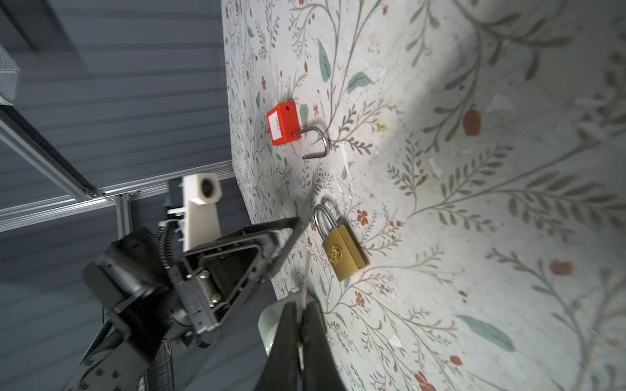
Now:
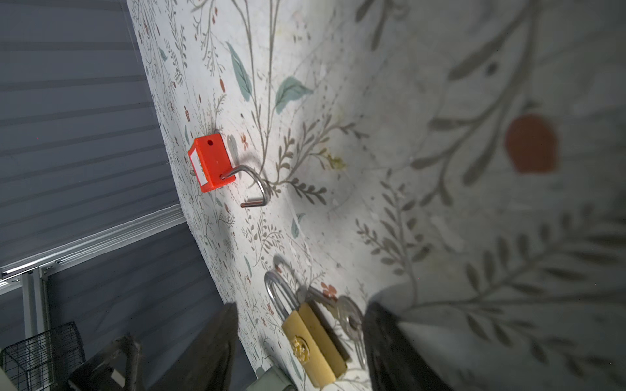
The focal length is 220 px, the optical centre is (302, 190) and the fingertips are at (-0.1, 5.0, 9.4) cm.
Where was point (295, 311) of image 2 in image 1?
[335, 228]
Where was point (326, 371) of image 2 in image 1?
[352, 265]
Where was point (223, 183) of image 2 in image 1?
[293, 140]
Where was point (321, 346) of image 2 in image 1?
[350, 250]
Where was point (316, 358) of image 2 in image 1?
[346, 257]
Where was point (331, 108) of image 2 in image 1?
[384, 95]
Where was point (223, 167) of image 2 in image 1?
[294, 128]
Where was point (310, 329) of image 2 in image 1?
[344, 240]
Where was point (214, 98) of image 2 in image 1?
[295, 75]
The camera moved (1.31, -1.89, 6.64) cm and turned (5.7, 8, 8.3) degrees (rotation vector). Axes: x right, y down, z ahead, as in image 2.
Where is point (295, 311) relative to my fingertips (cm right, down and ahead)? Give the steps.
In image 1: (335, 228)
Lens distortion: small
Without the rotation = (335, 228) rotated by (-5.7, -8, -8.3) degrees = (311, 247)
Shift in y = 247 - 311 = -64 px
Pixels from centre = 247 - 190 = 57 px
Depth = (focal length * move down - pixels from centre * move ahead) / shift = (220 * (-1.89) - 57 * 6.64) / (-64) = (-415.8 - 378.48) / (-64) = -794.28 / (-64) = 12.4 cm
Right of the camera ≈ -0.4 cm
Down from the camera ≈ 6.4 cm
From the fingertips = (right, down, depth) - fingertips = (-0.4, 6.4, 12.4) - (-0.1, 5.0, 9.4) = (-0.3, 1.4, 3.0) cm
Would the fingertips close on that exact spot? no
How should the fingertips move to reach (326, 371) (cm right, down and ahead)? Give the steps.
In image 1: (352, 265)
Lens distortion: small
Without the rotation = (352, 265) rotated by (-5.7, -8, -8.3) degrees = (334, 282)
Shift in y = 282 - 371 = -89 px
Pixels from centre = 282 - 190 = 92 px
Depth = (focal length * move down - pixels from centre * move ahead) / shift = (220 * (-1.89) - 92 * 6.64) / (-89) = (-415.8 - 610.88) / (-89) = -1026.68 / (-89) = 11.5 cm
Right of the camera ≈ 1.3 cm
Down from the camera ≈ 8.9 cm
From the fingertips = (right, down, depth) - fingertips = (1.3, 8.9, 11.5) - (-0.1, 5.0, 9.4) = (1.4, 3.9, 2.1) cm
Would the fingertips close on that exact spot? no
